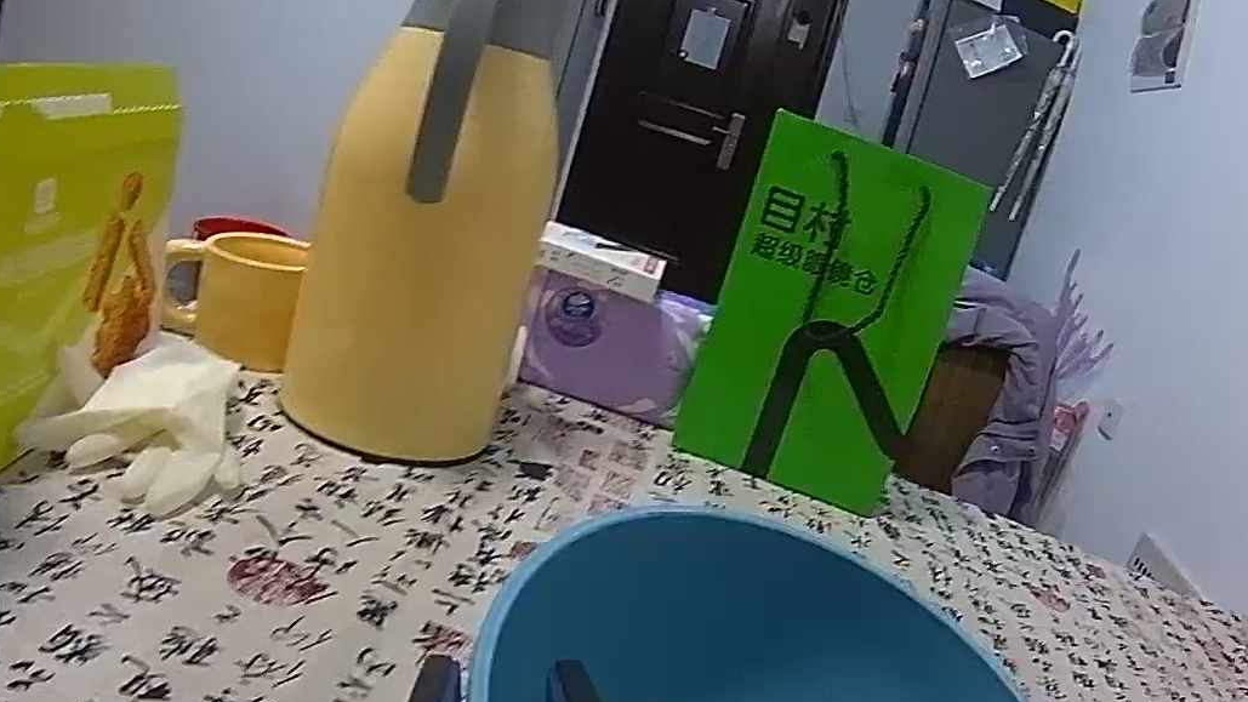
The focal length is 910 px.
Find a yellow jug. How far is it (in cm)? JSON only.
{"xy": [440, 177], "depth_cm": 47.4}
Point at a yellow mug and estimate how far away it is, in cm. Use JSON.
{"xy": [239, 314], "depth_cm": 61.9}
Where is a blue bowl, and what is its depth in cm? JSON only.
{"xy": [751, 626], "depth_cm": 22.1}
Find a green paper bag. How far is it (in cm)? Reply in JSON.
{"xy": [852, 249], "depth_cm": 63.5}
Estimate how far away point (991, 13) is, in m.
2.65
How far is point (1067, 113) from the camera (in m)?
2.61
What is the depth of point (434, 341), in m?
0.53
